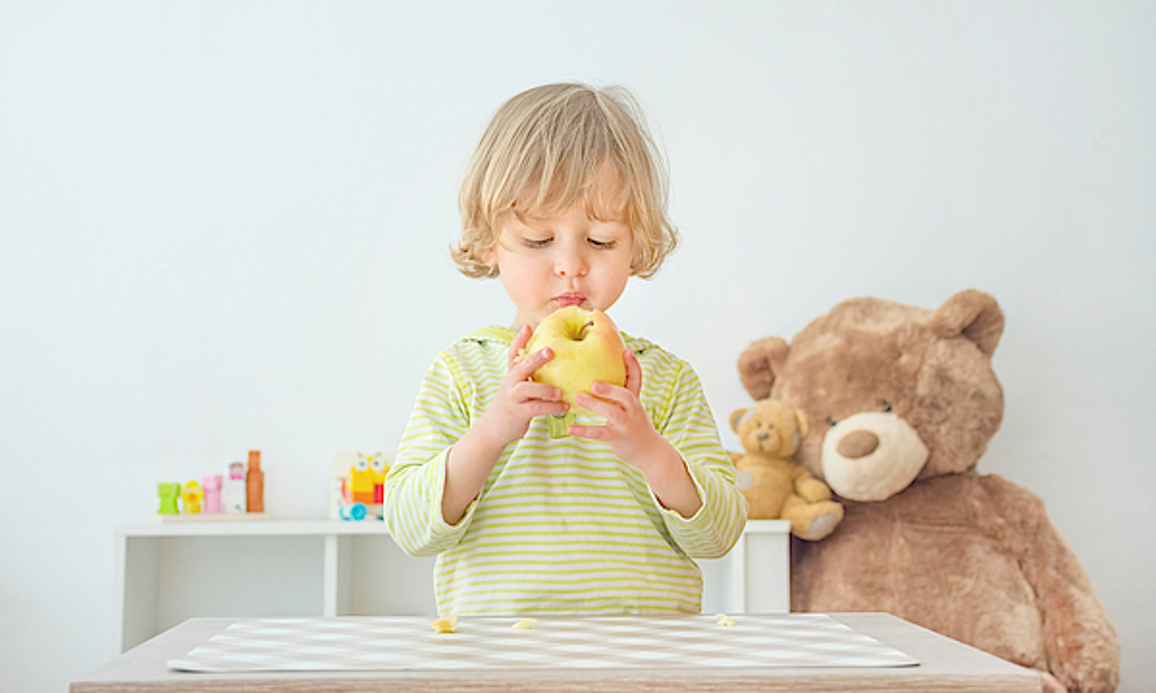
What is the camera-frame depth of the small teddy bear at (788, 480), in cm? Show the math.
Edges: (758, 401), (814, 540)
Physical size across the view ≈ 26.2 cm
Apparent size = √((814 - 758)² + (540 - 401)²) = 150 px
Focal length ≈ 1000 px
Distance from the camera = focal length · physical size / apparent size = 1000 · 26.2 / 150 = 174.7 cm
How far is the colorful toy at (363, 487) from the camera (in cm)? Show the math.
Edges: (359, 452), (359, 521)
Physical size across the view ≈ 12.5 cm
Apparent size = 521 - 452 = 69 px
Distance from the camera = focal length · physical size / apparent size = 1000 · 12.5 / 69 = 181.2 cm
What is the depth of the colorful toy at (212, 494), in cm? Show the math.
Edges: (212, 474), (212, 514)
Physical size across the view ≈ 7.4 cm
Apparent size = 514 - 474 = 40 px
Distance from the camera = focal length · physical size / apparent size = 1000 · 7.4 / 40 = 185.0 cm
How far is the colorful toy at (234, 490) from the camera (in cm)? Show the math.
Edges: (234, 462), (234, 513)
Physical size across the view ≈ 9.8 cm
Apparent size = 513 - 462 = 51 px
Distance from the camera = focal length · physical size / apparent size = 1000 · 9.8 / 51 = 192.2 cm
